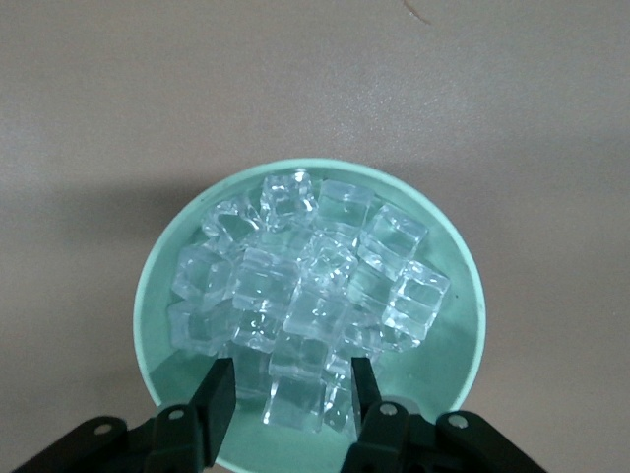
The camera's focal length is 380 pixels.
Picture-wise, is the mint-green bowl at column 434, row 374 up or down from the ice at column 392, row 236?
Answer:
down
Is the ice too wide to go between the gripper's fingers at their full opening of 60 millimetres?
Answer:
No
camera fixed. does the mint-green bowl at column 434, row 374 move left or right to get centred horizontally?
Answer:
left
